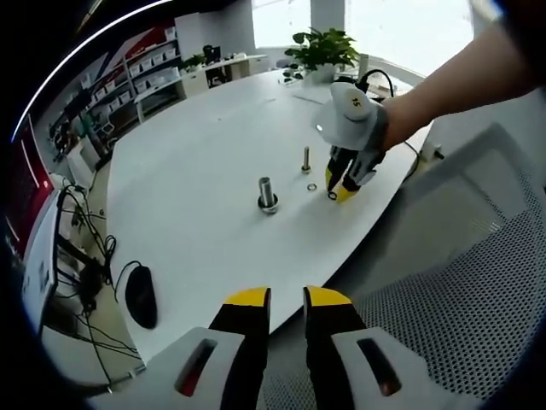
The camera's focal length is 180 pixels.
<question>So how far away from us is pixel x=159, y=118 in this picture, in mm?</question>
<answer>721 millimeters</answer>
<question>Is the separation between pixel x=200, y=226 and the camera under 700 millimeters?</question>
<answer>Yes</answer>
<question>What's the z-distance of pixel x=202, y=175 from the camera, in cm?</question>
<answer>38.7 centimeters</answer>
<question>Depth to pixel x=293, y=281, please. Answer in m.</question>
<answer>0.242 meters</answer>
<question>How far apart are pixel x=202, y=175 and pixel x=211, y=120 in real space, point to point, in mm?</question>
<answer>328 millimeters</answer>
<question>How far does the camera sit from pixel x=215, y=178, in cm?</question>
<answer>37.6 centimeters</answer>
